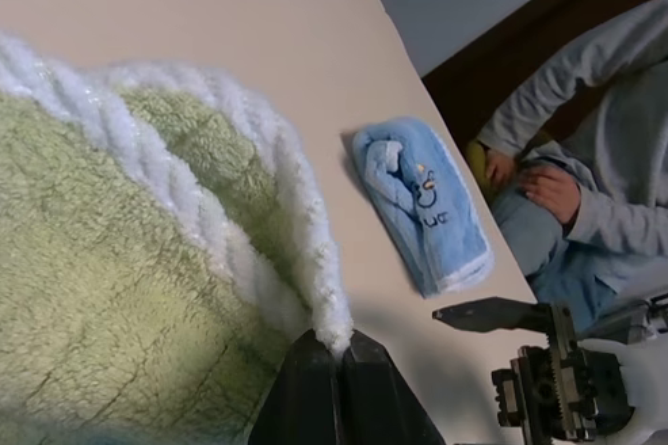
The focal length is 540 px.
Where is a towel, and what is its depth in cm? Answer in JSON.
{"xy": [418, 190], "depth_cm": 41.1}
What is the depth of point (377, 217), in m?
0.43
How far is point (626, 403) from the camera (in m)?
0.30
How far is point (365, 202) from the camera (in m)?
0.42
